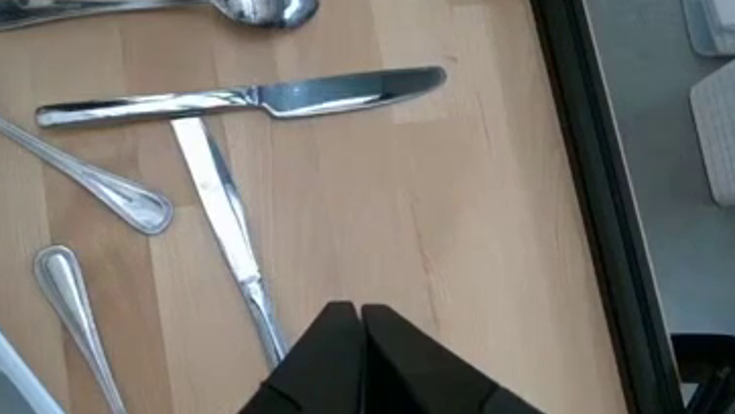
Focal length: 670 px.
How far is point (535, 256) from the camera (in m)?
0.368
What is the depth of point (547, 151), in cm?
38.0
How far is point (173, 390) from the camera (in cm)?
32.6
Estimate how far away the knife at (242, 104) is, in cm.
36.3
